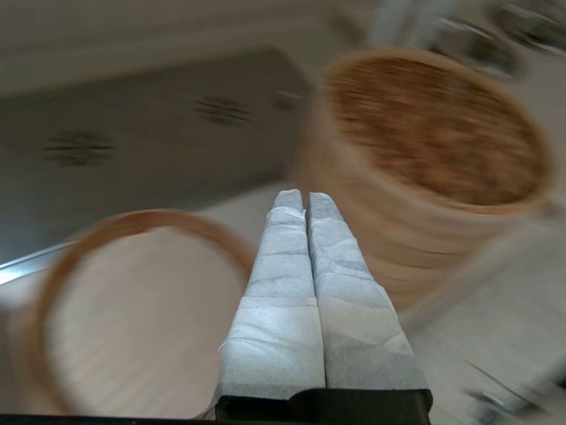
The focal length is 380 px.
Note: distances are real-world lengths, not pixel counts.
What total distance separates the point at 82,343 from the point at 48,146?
31.7 centimetres

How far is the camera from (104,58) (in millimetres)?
631

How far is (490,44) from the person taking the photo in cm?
97.4

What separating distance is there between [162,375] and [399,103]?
40.8 centimetres

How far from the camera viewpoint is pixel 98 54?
620 mm

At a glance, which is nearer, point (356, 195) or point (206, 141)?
point (356, 195)

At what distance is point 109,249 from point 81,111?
27.8 centimetres

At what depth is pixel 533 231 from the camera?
0.667 m

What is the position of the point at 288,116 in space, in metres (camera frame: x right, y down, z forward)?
(0.010, -0.179, 0.719)

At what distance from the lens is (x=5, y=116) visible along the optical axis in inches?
22.32

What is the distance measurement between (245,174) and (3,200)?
343 mm

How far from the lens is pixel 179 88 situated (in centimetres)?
68.6

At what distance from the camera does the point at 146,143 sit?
0.603 metres

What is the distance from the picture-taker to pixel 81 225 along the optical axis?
1.660 feet

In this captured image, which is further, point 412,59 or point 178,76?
point 178,76

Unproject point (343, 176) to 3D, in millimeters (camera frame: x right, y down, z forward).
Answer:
(59, -35, 377)

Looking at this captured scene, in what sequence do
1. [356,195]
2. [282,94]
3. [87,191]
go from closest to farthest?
[356,195] < [87,191] < [282,94]

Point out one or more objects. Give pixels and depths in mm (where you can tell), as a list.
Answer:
- low cloth-lined steamer tray [128,319]: 428 mm
- bamboo steamer lid [437,126]
